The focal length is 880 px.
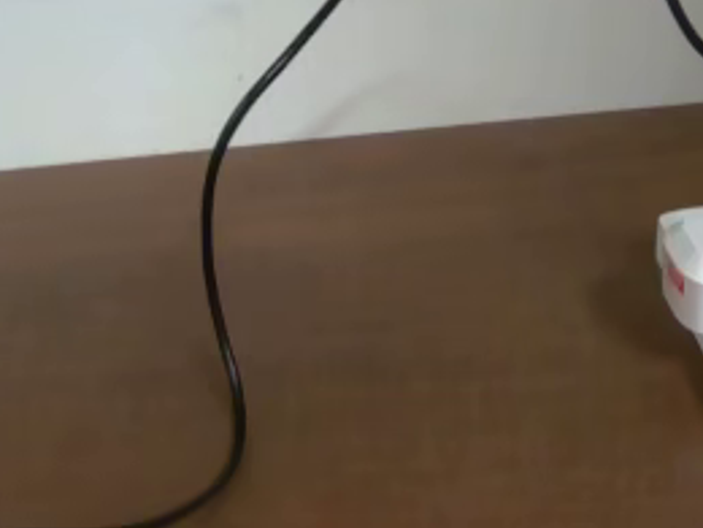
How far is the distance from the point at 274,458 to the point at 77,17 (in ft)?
1.229

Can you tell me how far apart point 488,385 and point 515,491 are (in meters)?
0.060

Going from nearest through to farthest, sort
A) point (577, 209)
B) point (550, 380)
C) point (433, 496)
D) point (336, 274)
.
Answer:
point (433, 496) < point (550, 380) < point (336, 274) < point (577, 209)

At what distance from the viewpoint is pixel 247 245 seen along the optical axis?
1.651ft

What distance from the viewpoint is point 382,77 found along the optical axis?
61.0 cm

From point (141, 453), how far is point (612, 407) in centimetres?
19.1

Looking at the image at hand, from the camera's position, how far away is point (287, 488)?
0.336 metres

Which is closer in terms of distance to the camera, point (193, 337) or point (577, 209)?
point (193, 337)

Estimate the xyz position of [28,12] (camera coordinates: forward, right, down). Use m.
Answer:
(0.584, -0.222, -0.172)

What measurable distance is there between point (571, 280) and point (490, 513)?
0.506ft

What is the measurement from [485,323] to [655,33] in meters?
0.294

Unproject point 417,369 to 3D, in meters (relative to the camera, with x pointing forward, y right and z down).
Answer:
(0.389, 0.028, 0.046)

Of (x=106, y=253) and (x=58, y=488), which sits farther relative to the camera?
(x=106, y=253)

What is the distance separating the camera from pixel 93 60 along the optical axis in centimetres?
60.2

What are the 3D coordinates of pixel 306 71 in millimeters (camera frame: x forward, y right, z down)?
(608, -32, -134)

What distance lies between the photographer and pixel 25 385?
40.9 centimetres

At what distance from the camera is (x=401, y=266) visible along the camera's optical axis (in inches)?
18.26

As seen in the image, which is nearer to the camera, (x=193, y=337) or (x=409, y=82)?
(x=193, y=337)

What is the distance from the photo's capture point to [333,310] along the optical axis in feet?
1.427

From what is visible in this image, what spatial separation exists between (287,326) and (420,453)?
0.110m

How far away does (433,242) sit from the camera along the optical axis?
18.89 inches

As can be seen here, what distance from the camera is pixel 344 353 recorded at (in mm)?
404

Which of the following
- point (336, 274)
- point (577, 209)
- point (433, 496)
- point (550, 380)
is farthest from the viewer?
point (577, 209)
